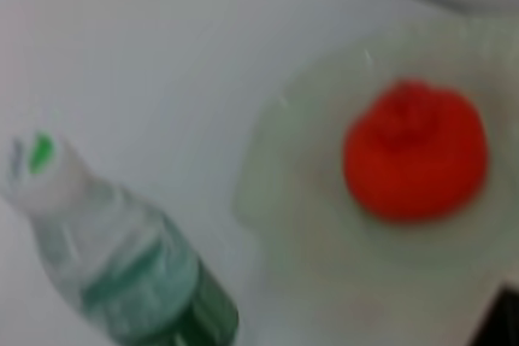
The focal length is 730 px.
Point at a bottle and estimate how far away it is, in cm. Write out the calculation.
Position in the image: (119, 262)
Edge pixels: (71, 305), (154, 206)
Size in the image = √((154 - 71)² + (305 - 206)²) = 129 px
True size ≈ 6.0 cm
Depth = focal length · true size / size in the image = 730 · 6.0 / 129 = 34.0 cm
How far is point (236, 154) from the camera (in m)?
0.490
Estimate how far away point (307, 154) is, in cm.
42.8
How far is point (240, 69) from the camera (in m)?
0.543
